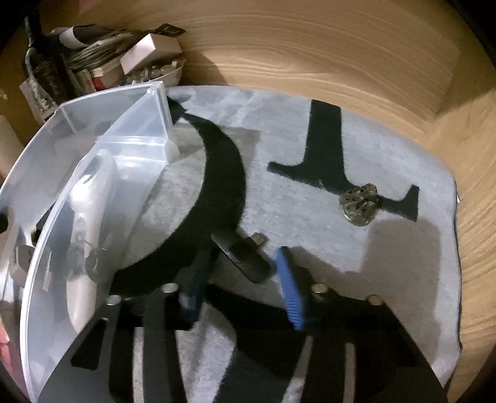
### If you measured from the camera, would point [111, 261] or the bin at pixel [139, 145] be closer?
point [111, 261]

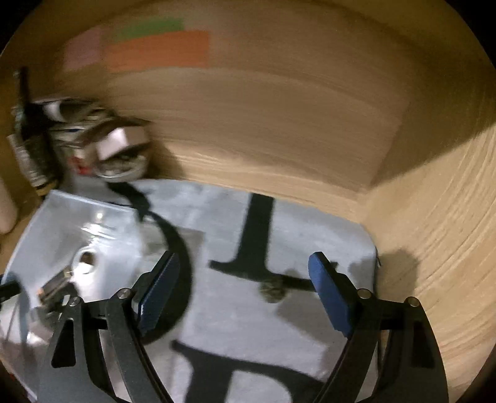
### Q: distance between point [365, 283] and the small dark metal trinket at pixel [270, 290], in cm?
14.0 cm

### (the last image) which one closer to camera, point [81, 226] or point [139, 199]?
point [81, 226]

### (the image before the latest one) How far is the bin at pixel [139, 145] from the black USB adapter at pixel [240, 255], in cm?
14.3 cm

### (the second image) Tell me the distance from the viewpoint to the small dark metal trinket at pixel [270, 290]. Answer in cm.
20.9 cm

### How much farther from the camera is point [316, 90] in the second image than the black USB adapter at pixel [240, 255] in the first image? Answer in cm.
9.7 cm

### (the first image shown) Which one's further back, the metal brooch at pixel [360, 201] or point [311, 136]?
point [311, 136]

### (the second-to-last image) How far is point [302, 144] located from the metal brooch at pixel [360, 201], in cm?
8.3 cm

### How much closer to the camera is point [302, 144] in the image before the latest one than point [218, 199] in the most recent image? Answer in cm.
12.2 cm

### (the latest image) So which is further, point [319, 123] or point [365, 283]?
point [319, 123]

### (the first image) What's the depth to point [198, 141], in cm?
18.0 cm

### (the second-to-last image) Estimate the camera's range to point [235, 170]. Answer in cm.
16.1 cm

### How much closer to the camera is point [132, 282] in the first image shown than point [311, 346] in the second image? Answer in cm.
4.9 cm

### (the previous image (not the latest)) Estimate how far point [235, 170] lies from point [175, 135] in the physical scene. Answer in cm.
8.4 cm

